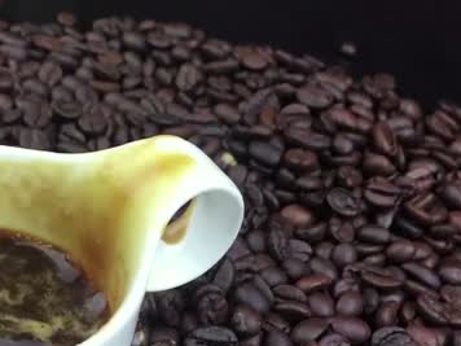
how far is it the surface at (374, 296) to the cup handle located at (196, 222)
(Unit: cm) -> ~6.1 cm
So how far away from us is the cup handle located at (196, 222) in this picture? (Unit: cm) -> ~27.6 cm
Given the surface at (36, 187) and the surface at (276, 134), return the one closer to the camera. -> the surface at (36, 187)
How far do you reckon the surface at (36, 187) is from the roasted coffee bean located at (211, 340)? (Unit: cm) -> ~5.1 cm
distance the surface at (276, 134) and the surface at (449, 150)
(Unit: cm) -> ~4.8 cm
